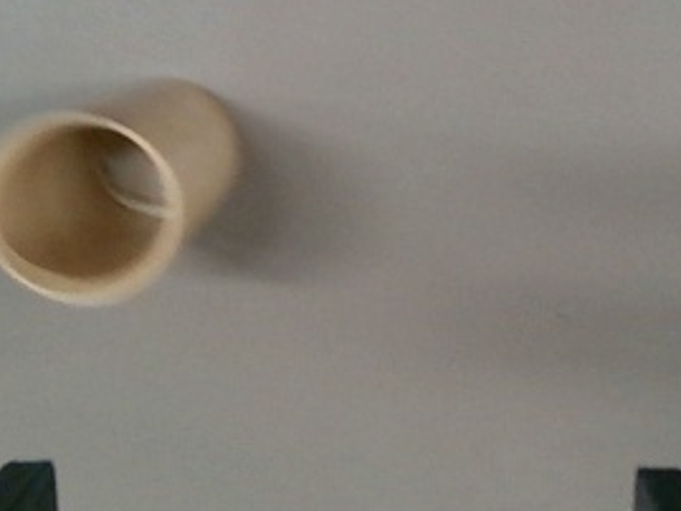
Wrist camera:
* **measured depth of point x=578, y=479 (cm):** 55.9
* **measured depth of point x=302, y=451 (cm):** 57.0
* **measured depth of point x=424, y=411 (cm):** 55.6
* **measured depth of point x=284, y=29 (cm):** 50.0
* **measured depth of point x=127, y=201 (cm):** 52.2
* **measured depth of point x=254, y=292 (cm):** 54.5
